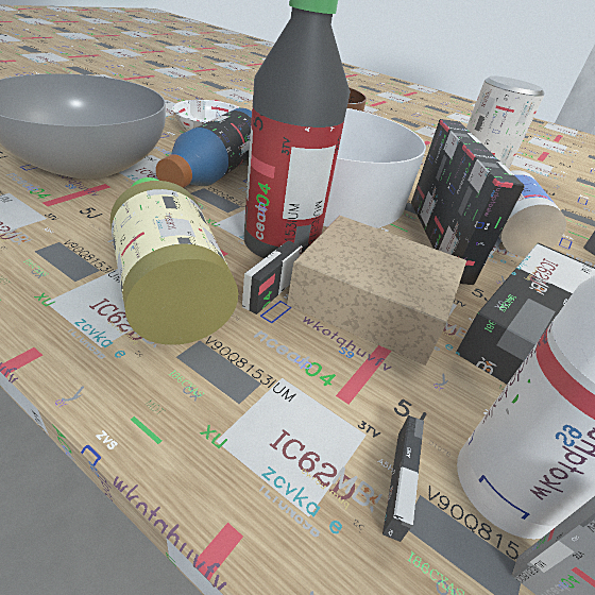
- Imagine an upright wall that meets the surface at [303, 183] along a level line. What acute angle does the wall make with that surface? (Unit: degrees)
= 0
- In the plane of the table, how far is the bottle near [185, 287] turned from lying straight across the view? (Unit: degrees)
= 67
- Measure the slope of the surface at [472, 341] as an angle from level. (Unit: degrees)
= 90
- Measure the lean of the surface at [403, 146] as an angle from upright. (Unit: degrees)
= 1
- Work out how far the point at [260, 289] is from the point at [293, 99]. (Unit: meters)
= 0.123
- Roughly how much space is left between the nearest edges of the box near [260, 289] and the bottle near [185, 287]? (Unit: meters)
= 0.012
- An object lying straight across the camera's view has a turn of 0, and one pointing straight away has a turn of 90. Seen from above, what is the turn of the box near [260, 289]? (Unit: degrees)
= 59
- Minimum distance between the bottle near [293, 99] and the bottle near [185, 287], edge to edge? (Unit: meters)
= 0.039
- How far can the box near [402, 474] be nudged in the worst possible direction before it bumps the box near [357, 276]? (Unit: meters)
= 0.060
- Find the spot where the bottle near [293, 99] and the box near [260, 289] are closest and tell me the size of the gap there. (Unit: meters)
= 0.014
